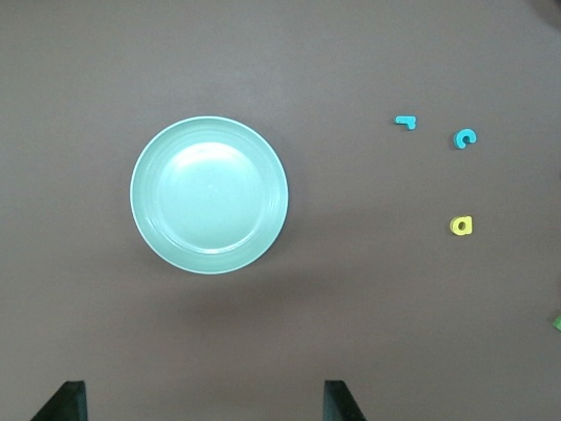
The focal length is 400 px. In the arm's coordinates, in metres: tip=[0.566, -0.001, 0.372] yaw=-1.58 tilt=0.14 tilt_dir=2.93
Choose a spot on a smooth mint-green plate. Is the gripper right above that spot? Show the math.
Smooth mint-green plate: at (209, 180)
Going straight down, the gripper lands at: (231, 221)
Error right in the image ≈ -0.027 m
Error up in the image ≈ 0.054 m
Image right, in the arm's axes = (cos(yaw), sin(yaw)) = (cos(-1.58), sin(-1.58)) = (-0.009, -1.000)
Image up, in the arm's axes = (-sin(yaw), cos(yaw)) = (1.000, -0.009)
Move = error right · image right + error up · image up = -0.027 · (-0.009, -1.000) + 0.054 · (1.000, -0.009) = (0.054, 0.027) m
Goal = tip + move = (0.566, -0.001) + (0.054, 0.027) = (0.620, 0.026) m
Distance to move = √(0.054² + 0.027²) = 0.060 m
Lined up (within 0.02 m)? 0.060 ≥ 0.02, so no
